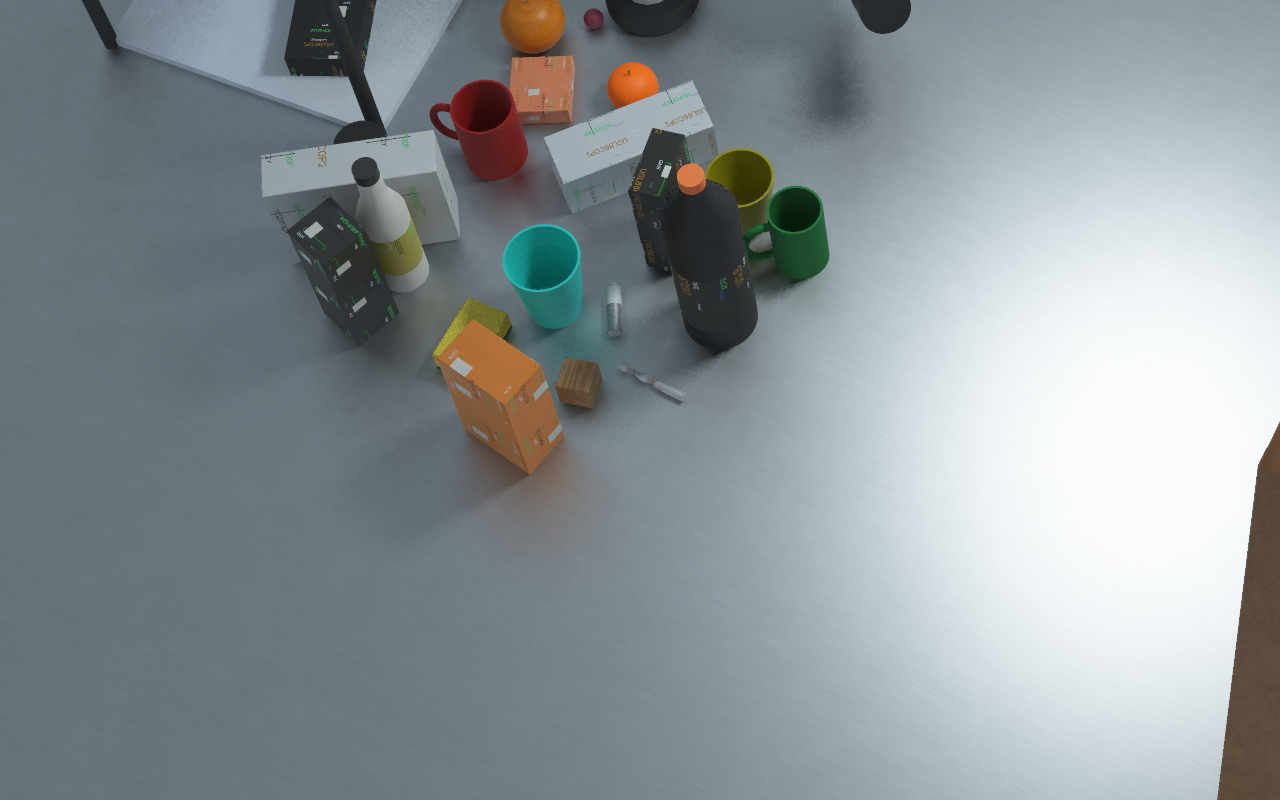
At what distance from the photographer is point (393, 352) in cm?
348.2

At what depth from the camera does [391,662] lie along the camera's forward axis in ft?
10.800

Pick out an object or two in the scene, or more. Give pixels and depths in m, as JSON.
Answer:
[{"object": "cup", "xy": [745, 183], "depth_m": 3.492}]

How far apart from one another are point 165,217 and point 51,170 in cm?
17.4

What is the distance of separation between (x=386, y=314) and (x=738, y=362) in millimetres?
427

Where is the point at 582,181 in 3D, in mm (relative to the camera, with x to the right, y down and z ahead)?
(-68, -260, 3491)

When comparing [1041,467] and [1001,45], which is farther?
[1001,45]

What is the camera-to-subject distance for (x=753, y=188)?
3496mm

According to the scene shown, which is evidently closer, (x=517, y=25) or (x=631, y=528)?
(x=631, y=528)

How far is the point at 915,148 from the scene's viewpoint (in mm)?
3521

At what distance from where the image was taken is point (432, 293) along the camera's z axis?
3.514 meters

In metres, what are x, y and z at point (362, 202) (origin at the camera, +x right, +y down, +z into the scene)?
(-0.320, -0.228, 3.378)

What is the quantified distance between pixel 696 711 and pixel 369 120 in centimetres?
86.6

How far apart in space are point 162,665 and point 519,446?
1.562 ft

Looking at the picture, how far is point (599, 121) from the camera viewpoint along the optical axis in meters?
3.516

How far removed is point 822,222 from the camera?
133.30 inches

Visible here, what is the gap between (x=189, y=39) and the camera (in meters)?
3.725
